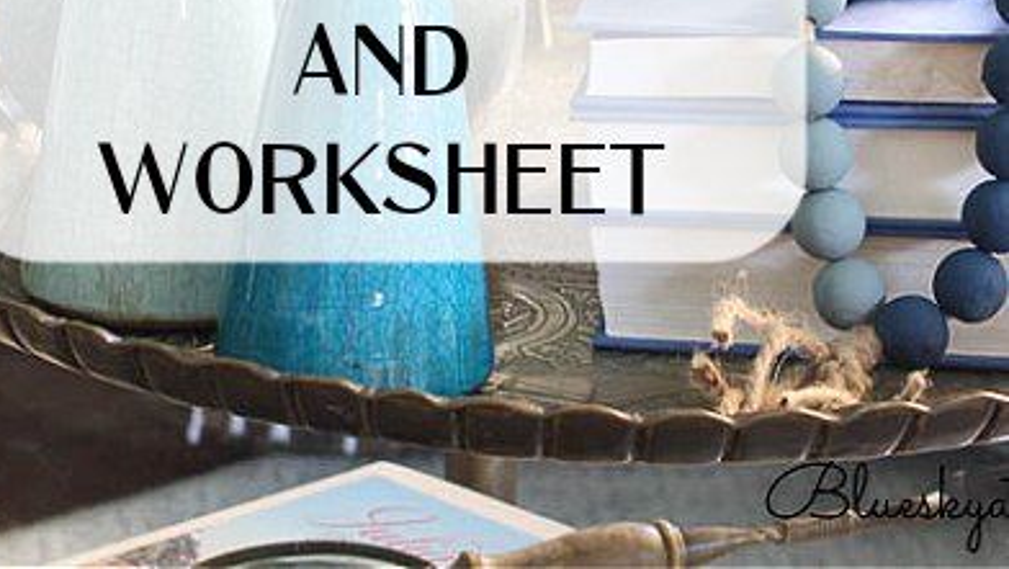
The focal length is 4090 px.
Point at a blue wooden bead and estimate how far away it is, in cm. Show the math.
Location: (809, 81)
Opposite edges: (794, 117), (822, 47)
Size in pixels = √((822 − 794)² + (117 − 47)²) = 75 px
Actual size ≈ 2.4 cm
Depth = focal length × actual size ÷ size in pixels = 4090 × 2.4 ÷ 75 = 130.9 cm
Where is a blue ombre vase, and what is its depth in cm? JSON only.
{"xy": [353, 251], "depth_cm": 128.3}
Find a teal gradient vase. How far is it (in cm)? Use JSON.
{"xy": [145, 96], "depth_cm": 135.8}
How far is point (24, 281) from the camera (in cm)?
137.6
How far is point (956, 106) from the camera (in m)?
1.335
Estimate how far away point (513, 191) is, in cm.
146.7
